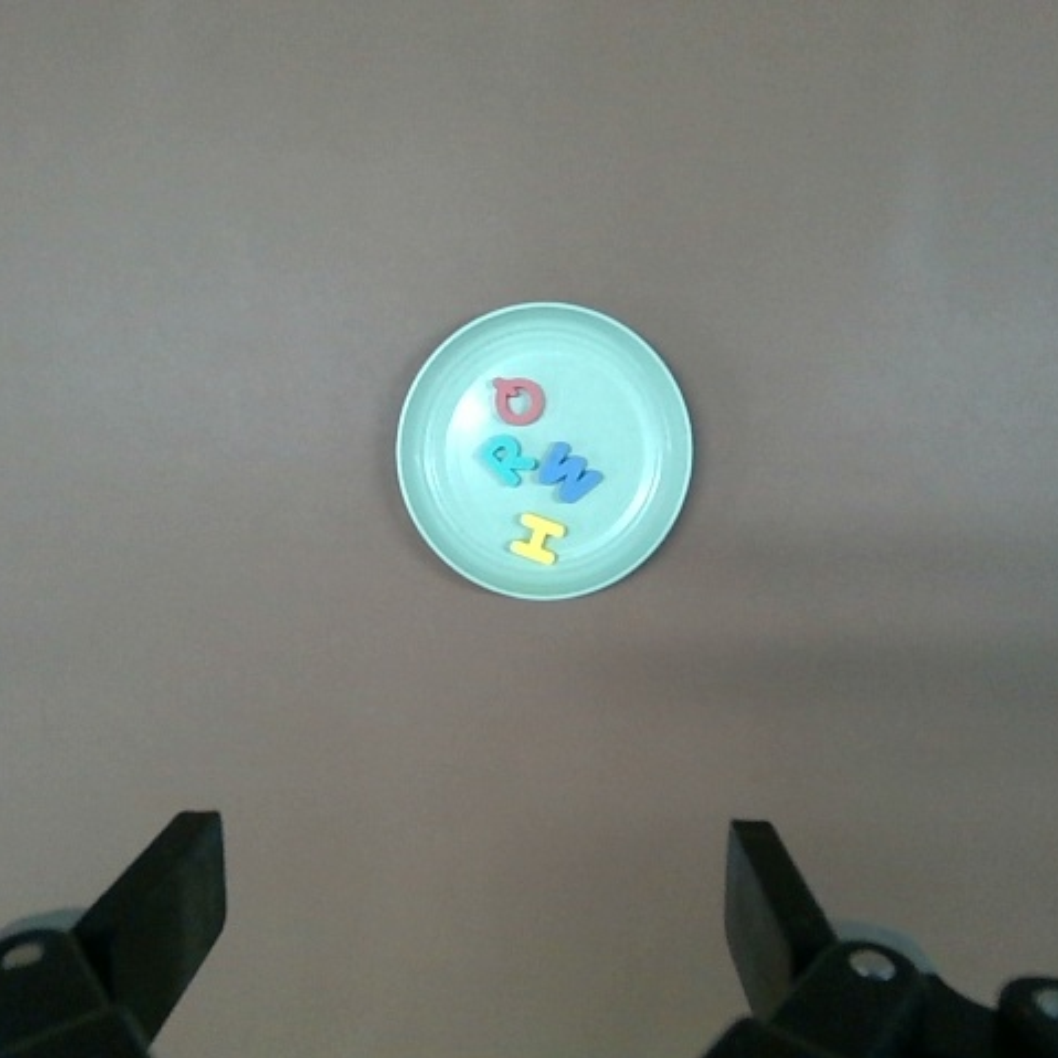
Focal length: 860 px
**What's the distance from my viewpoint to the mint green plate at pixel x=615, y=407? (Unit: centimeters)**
Approx. 59.4 centimeters.

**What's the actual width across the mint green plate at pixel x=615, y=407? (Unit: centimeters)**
Approx. 19.8 centimeters.

